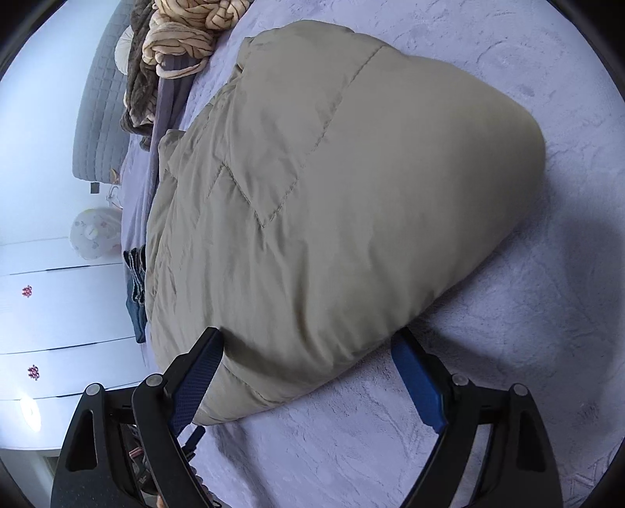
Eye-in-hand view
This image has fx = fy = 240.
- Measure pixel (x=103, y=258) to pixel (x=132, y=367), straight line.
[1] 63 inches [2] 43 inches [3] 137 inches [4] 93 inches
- [2]
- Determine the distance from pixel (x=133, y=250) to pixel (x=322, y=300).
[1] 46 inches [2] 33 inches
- [2]
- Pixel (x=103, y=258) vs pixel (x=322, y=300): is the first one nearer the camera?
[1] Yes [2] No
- [2]
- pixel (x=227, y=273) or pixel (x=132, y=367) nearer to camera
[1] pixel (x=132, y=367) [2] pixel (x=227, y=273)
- [2]
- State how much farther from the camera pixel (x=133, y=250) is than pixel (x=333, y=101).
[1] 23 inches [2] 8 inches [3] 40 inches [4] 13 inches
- [1]
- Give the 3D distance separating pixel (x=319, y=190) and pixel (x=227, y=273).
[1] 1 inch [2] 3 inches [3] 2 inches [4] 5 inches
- [2]
